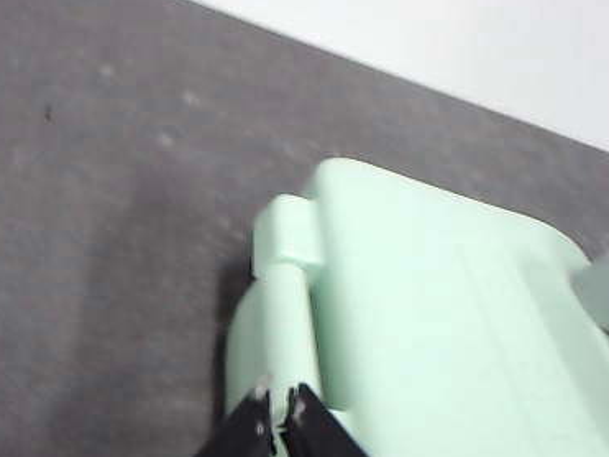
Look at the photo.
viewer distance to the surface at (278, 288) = 0.305 meters
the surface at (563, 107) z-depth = 0.822 meters
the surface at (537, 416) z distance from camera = 0.288 meters
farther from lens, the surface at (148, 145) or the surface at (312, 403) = The surface at (148, 145)
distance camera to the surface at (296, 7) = 0.718 meters
